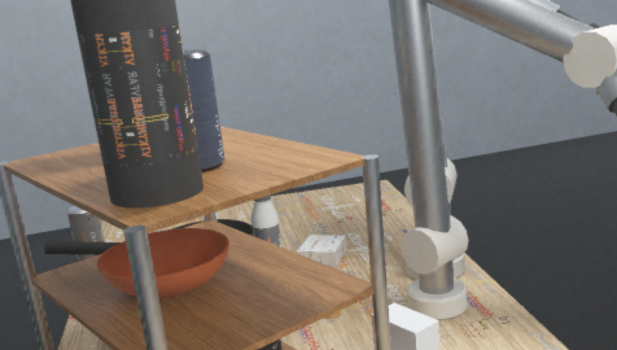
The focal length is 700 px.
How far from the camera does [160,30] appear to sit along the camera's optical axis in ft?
2.03

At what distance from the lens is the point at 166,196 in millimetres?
647

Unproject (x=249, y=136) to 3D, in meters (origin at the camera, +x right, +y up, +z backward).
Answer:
(-0.074, 0.048, -0.898)

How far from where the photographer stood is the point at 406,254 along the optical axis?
40.38 inches

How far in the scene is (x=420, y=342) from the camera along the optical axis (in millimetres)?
845

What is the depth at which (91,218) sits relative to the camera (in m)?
1.27

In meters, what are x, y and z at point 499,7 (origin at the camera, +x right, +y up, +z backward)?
(0.243, 0.213, -0.885)

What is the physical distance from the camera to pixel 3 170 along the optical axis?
873 millimetres

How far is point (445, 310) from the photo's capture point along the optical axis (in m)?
1.01

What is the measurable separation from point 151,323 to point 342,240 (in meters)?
0.71

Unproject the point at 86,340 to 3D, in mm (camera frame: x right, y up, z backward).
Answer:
(-337, -252, -1076)

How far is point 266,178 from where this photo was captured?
0.70 m

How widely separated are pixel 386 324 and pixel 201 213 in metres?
0.28

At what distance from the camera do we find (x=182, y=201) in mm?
654
